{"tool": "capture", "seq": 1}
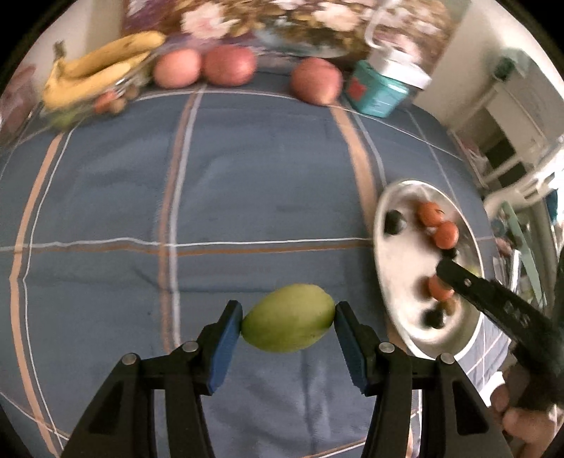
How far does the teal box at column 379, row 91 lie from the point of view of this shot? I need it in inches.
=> 9.9 inches.
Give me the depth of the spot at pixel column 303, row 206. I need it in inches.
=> 8.0 inches.
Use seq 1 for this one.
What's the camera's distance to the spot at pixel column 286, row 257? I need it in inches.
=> 7.2 inches.
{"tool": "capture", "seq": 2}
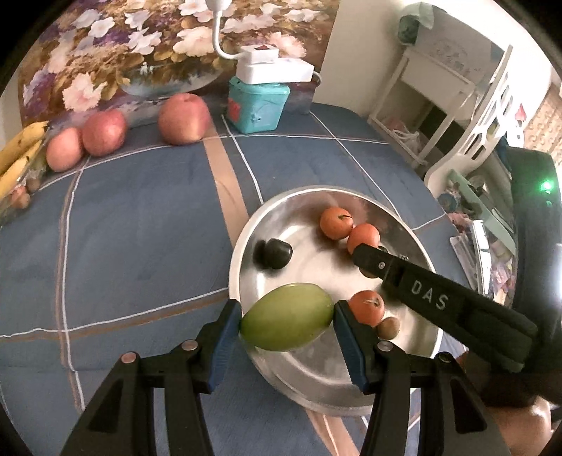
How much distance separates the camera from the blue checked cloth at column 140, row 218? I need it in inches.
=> 7.2 inches.
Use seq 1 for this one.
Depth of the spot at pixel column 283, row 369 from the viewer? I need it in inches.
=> 6.0 inches.
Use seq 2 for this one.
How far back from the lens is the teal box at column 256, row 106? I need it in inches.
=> 10.3 inches.
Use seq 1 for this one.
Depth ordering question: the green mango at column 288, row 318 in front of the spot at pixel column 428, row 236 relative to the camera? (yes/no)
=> Yes.
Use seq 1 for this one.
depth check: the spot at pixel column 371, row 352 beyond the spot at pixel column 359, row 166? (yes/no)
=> No.
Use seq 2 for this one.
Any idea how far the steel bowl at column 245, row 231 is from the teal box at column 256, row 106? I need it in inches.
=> 8.1 inches.
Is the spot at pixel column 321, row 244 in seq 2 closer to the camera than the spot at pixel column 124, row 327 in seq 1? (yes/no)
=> No.
